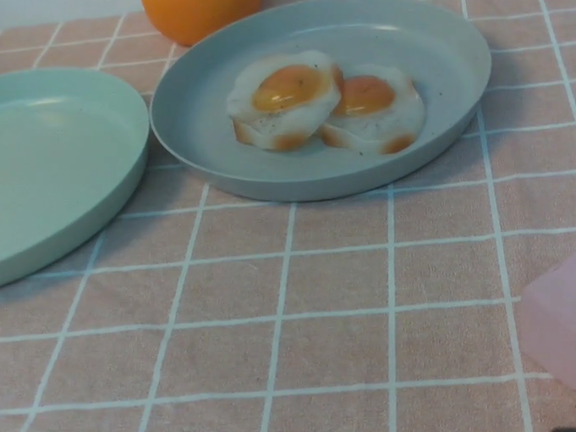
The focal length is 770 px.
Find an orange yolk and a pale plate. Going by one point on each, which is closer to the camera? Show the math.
Orange yolk: pixel (365, 89), depth ≈ 41.8 cm
Pale plate: pixel (407, 34), depth ≈ 46.7 cm
Depths: 41.8 < 46.7
Closer: orange yolk
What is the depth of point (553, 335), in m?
0.266
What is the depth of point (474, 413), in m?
0.276
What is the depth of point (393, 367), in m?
0.296
